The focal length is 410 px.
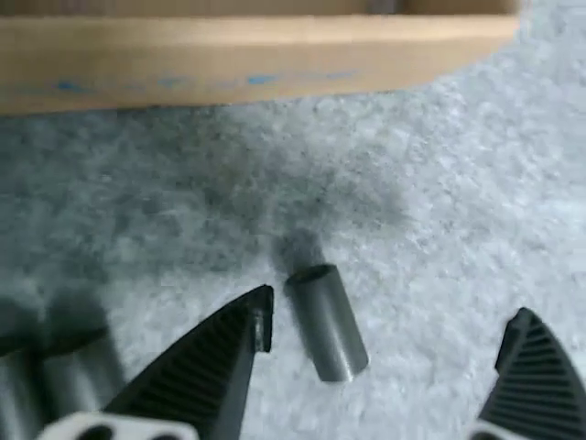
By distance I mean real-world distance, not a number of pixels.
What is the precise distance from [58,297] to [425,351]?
12.3 cm

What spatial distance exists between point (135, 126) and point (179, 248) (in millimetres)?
39

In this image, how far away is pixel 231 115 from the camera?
0.133 m

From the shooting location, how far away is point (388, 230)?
0.149 m

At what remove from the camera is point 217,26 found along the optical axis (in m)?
0.082

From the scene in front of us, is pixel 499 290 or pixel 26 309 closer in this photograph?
pixel 26 309

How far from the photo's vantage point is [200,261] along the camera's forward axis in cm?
13.0

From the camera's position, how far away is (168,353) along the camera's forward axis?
89mm

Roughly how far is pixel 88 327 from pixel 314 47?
100 millimetres

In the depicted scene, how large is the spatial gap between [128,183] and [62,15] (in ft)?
0.166

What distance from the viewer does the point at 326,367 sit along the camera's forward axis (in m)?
0.128

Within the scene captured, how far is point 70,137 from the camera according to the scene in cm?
12.0

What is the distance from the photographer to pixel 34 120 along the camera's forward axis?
0.117 meters

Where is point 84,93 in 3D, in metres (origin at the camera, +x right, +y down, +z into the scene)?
(-0.056, -0.032, 0.105)

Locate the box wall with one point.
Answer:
(256, 54)

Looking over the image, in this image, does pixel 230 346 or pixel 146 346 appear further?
pixel 146 346

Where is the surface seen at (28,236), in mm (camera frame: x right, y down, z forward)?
(-78, 4, 117)

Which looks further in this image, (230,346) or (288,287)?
(288,287)
